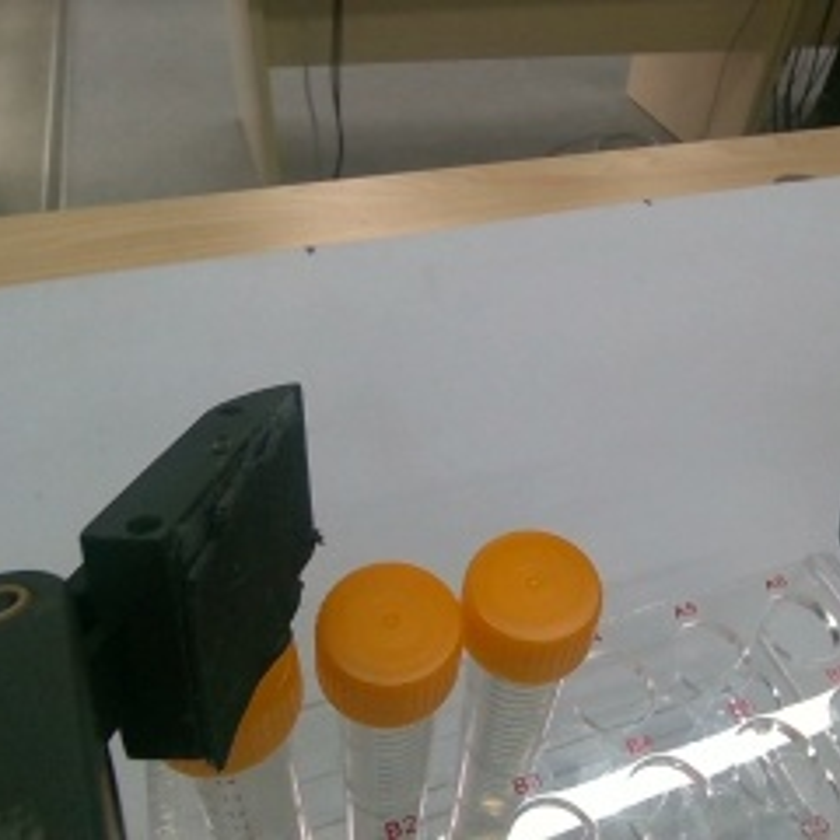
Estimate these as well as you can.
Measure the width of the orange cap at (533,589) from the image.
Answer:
about 2.0cm
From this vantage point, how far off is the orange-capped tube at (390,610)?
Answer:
about 10.6cm
